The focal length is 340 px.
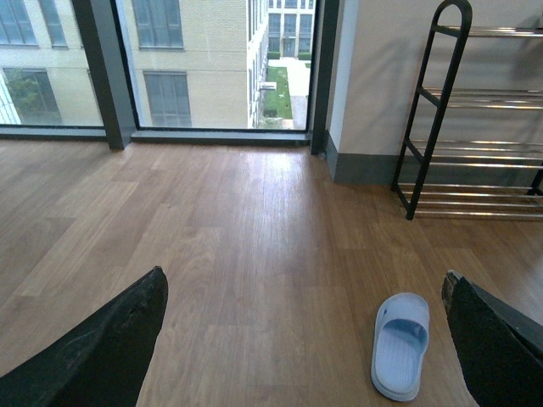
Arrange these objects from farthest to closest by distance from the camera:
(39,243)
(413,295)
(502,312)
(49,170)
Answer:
(49,170), (39,243), (413,295), (502,312)

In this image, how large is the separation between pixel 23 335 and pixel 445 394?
2.570ft

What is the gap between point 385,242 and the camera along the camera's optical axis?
89.4 centimetres

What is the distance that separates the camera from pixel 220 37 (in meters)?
1.442

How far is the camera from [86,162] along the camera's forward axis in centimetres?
132.5

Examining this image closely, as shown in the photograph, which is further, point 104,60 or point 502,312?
point 104,60

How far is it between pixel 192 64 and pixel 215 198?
765mm

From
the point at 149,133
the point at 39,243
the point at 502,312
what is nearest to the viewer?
the point at 502,312

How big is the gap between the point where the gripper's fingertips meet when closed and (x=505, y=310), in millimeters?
52

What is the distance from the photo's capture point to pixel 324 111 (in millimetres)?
1360

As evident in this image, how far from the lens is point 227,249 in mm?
867

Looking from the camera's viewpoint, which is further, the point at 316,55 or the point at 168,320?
the point at 316,55

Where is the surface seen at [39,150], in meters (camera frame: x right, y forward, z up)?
(-0.988, 1.428, 0.244)

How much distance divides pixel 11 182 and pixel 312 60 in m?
1.270

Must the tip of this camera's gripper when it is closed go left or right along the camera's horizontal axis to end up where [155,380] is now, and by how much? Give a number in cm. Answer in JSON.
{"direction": "left", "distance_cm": 20.9}

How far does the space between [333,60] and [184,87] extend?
70.6 centimetres

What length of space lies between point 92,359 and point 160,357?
62.7 centimetres

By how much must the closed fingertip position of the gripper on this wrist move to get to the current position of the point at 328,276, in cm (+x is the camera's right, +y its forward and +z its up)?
(12.6, 68.8, -14.0)

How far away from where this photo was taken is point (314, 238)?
0.910m

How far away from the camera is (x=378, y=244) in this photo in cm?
89.0

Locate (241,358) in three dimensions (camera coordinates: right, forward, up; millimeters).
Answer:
(-54, 616, -275)

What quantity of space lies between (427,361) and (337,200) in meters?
0.562

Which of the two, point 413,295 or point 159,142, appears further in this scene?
point 159,142

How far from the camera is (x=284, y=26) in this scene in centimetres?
145.1

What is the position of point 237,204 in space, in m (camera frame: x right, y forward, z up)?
(-0.103, 1.057, 0.009)

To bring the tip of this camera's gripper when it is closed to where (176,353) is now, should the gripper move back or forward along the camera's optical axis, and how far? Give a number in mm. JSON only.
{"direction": "forward", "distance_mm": 521}

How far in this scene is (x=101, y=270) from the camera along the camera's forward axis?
0.802 m
